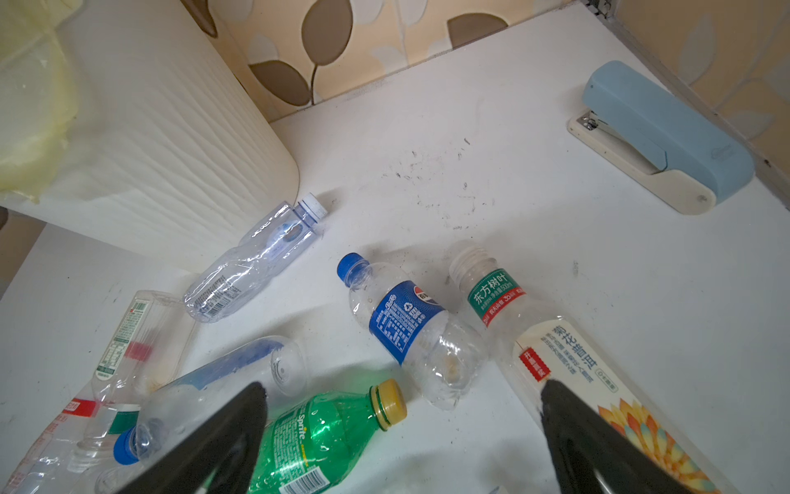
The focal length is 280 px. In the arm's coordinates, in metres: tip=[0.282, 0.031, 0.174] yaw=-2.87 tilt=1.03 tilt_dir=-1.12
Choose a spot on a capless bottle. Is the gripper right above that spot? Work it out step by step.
Capless bottle: pixel (552, 355)
Where the gripper would land: (460, 413)
Offset right in the image ≈ 0.068 m
Offset up in the image ≈ 0.029 m
Image right, in the arm's axes = (cos(yaw), sin(yaw)) = (cos(-2.87), sin(-2.87)) = (-0.963, -0.268)
Image up, in the arm's axes = (-sin(yaw), cos(yaw)) = (0.268, -0.963)
Move = offset right × image right + offset up × image up = 0.068 × (-0.963, -0.268) + 0.029 × (0.268, -0.963) = (-0.058, -0.046) m
Goal = tip + move = (0.282, 0.031) + (-0.058, -0.046) = (0.224, -0.015) m
Distance to move = √((-0.058)² + (-0.046)²) = 0.074 m
Lined up (within 0.02 m)? 0.074 ≥ 0.02, so no
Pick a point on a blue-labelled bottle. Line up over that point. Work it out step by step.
Blue-labelled bottle: pixel (406, 326)
Where the gripper would land: (460, 413)
Offset right in the image ≈ -0.029 m
Offset up in the image ≈ 0.054 m
Image right, in the arm's axes = (cos(yaw), sin(yaw)) = (cos(-2.87), sin(-2.87)) = (-0.963, -0.268)
Image up, in the arm's axes = (-sin(yaw), cos(yaw)) = (0.268, -0.963)
Move = offset right × image right + offset up × image up = -0.029 × (-0.963, -0.268) + 0.054 × (0.268, -0.963) = (0.042, -0.044) m
Goal = tip + move = (0.282, 0.031) + (0.042, -0.044) = (0.324, -0.013) m
Distance to move = √(0.042² + (-0.044)²) = 0.061 m
Lined up to begin with (within 0.02 m)? 0.061 ≥ 0.02, so no
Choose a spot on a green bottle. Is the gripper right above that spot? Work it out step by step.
Green bottle: pixel (326, 431)
Where the gripper would land: (460, 413)
Offset right in the image ≈ -0.095 m
Offset up in the image ≈ -0.012 m
Image right, in the arm's axes = (cos(yaw), sin(yaw)) = (cos(-2.87), sin(-2.87)) = (-0.963, -0.268)
Image up, in the arm's axes = (-sin(yaw), cos(yaw)) = (0.268, -0.963)
Move = offset right × image right + offset up × image up = -0.095 × (-0.963, -0.268) + (-0.012) × (0.268, -0.963) = (0.088, 0.037) m
Goal = tip + move = (0.282, 0.031) + (0.088, 0.037) = (0.370, 0.068) m
Distance to move = √(0.088² + 0.037²) = 0.095 m
Lined up (within 0.02 m)? 0.095 ≥ 0.02, so no
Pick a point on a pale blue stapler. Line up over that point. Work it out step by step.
Pale blue stapler: pixel (667, 136)
Where the gripper would land: (460, 413)
Offset right in the image ≈ 0.198 m
Offset up in the image ≈ 0.186 m
Image right, in the arm's axes = (cos(yaw), sin(yaw)) = (cos(-2.87), sin(-2.87)) = (-0.963, -0.268)
Image up, in the arm's axes = (-sin(yaw), cos(yaw)) = (0.268, -0.963)
Move = offset right × image right + offset up × image up = 0.198 × (-0.963, -0.268) + 0.186 × (0.268, -0.963) = (-0.141, -0.232) m
Goal = tip + move = (0.282, 0.031) + (-0.141, -0.232) = (0.141, -0.201) m
Distance to move = √((-0.141)² + (-0.232)²) = 0.271 m
Lined up to begin with (within 0.02 m)? 0.271 ≥ 0.02, so no
